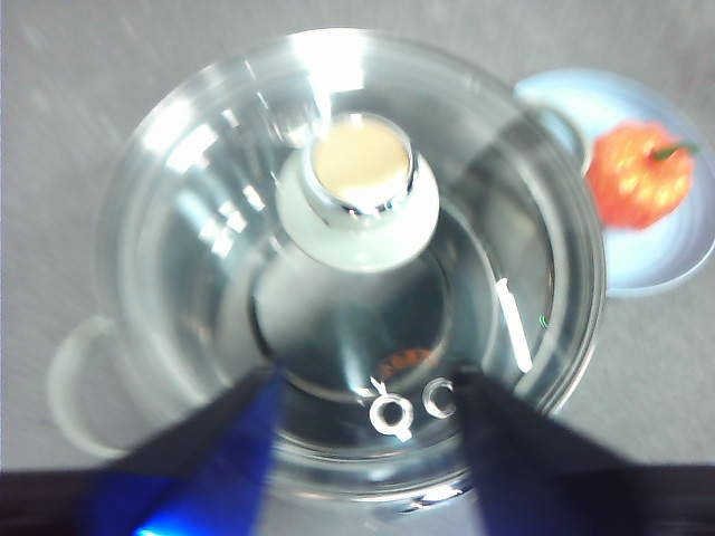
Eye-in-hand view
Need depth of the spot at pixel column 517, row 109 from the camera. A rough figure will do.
Approximately 29 centimeters

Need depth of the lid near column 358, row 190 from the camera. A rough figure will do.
Approximately 20 centimeters

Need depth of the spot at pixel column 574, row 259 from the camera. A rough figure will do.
Approximately 26 centimeters

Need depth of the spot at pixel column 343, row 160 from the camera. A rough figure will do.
Approximately 20 centimeters

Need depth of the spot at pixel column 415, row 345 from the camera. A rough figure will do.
Approximately 34 centimeters

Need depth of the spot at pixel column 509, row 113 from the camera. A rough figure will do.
Approximately 29 centimeters

